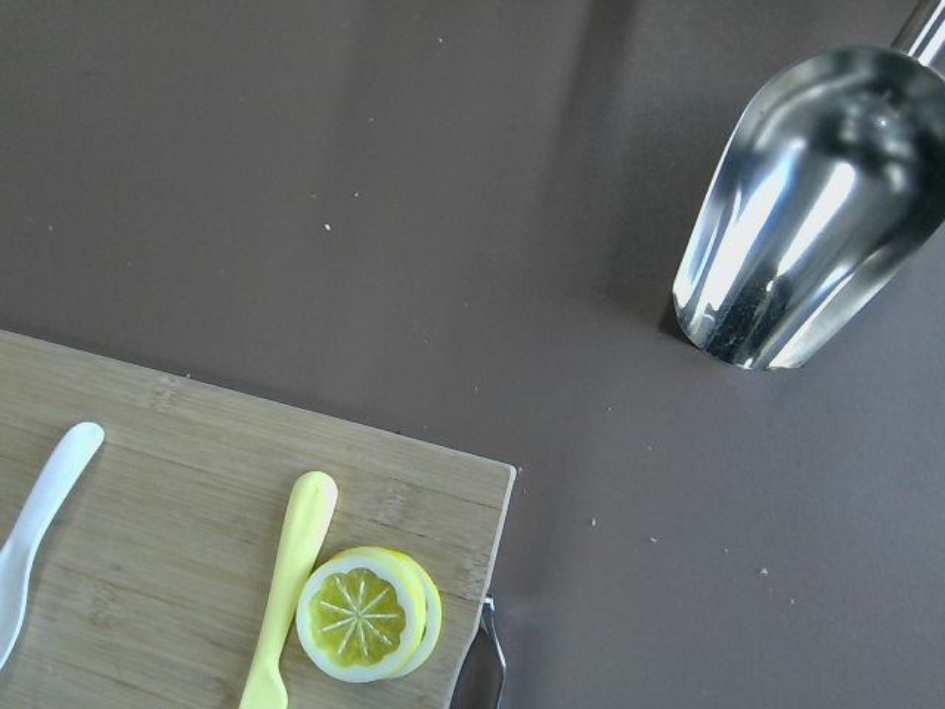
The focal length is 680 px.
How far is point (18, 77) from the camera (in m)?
0.40
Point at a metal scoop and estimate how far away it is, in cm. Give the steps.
Position in the image: (824, 195)
Edge pixels: (751, 103), (905, 258)
Size in the image = sqrt((905 - 751)^2 + (258 - 103)^2) = 218 px
Actual size: about 9.4 cm
Depth = focal length * actual size / size in the image = 680 * 9.4 / 218 = 29.3 cm
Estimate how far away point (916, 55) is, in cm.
28.7
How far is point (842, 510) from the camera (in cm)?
31.4
